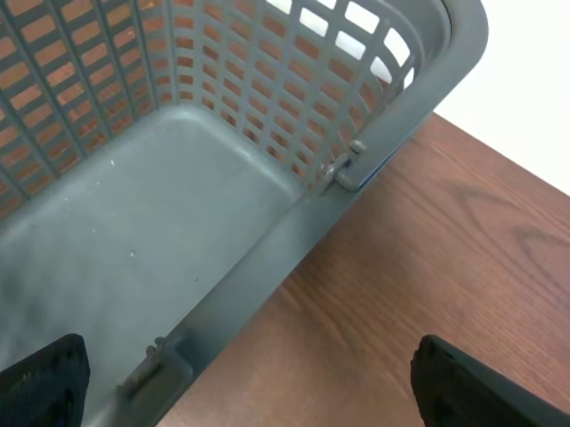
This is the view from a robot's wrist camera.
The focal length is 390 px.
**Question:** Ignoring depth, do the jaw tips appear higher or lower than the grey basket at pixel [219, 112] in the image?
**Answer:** Lower

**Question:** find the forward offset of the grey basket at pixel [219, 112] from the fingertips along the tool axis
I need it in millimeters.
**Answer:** 392 mm

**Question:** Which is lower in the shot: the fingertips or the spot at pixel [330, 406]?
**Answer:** The spot at pixel [330, 406]

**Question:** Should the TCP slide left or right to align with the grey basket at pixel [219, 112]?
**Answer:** Left

